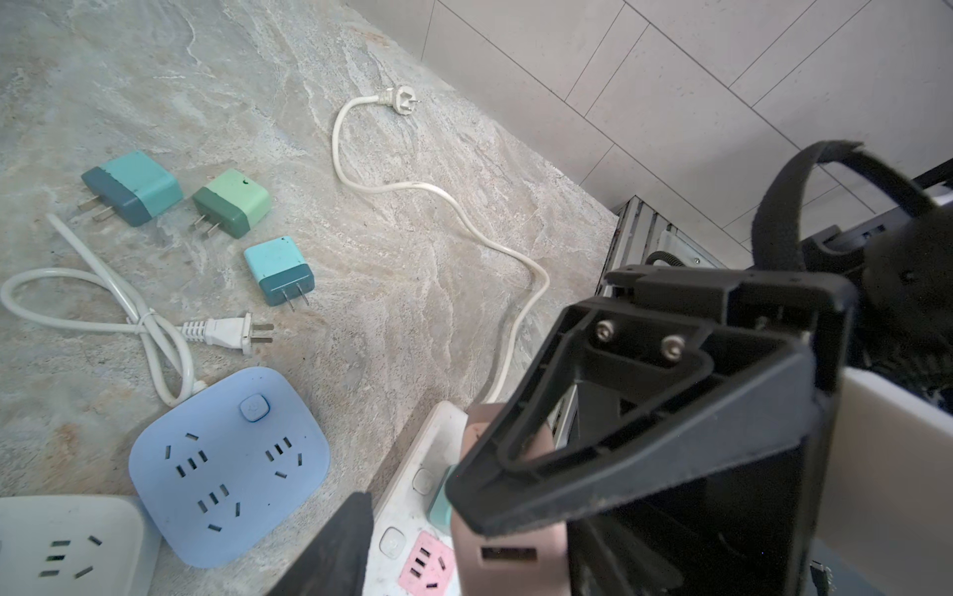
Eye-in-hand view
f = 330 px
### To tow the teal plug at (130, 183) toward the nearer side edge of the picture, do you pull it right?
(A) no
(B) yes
A

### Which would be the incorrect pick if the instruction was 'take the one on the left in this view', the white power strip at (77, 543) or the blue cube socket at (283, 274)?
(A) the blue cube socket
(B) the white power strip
A

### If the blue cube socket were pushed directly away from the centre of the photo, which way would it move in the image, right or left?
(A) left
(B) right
A

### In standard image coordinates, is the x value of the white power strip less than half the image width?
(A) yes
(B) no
A

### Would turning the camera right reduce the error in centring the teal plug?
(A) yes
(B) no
B

